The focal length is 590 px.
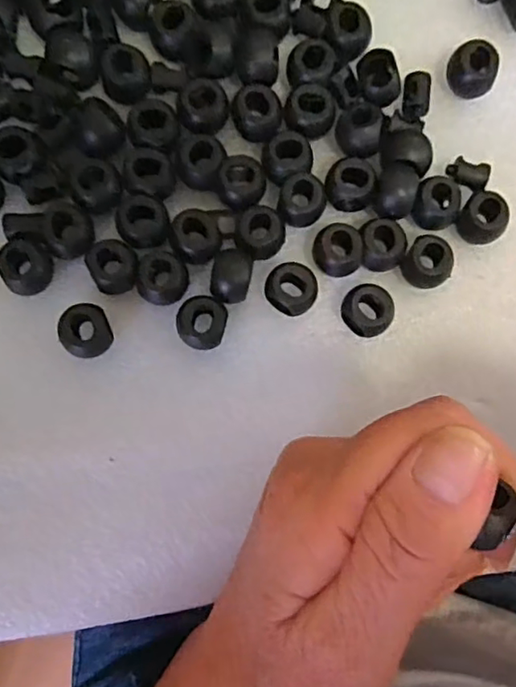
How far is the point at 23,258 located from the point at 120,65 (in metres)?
0.07

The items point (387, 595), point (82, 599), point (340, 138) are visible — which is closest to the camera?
point (387, 595)

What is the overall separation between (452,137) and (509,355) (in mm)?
83

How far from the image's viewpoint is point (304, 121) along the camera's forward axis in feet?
0.71

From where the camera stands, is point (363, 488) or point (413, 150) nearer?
point (363, 488)

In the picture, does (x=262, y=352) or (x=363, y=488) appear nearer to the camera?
(x=363, y=488)

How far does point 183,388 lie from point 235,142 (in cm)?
9.1

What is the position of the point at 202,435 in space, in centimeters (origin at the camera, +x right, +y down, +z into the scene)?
(-1.9, 3.3, 20.2)

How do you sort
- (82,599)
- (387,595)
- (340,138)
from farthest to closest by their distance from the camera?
1. (340,138)
2. (82,599)
3. (387,595)

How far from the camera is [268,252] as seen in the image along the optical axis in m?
0.21

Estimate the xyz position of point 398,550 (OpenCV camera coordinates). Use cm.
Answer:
(3.0, 4.5, 12.1)

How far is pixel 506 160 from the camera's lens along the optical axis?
0.741 ft

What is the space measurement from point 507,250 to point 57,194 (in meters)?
0.16

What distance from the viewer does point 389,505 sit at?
0.12 meters

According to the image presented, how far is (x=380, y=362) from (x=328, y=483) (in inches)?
3.29

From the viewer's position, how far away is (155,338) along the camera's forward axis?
0.21m

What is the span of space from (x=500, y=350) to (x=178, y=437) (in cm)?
11.9

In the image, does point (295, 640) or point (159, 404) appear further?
point (159, 404)

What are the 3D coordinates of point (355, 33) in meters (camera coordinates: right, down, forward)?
(0.034, -0.106, 0.222)

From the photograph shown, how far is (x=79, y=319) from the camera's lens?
19.6cm

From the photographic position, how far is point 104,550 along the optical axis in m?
0.20

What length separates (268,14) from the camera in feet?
0.72

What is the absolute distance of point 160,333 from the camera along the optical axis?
0.21 m
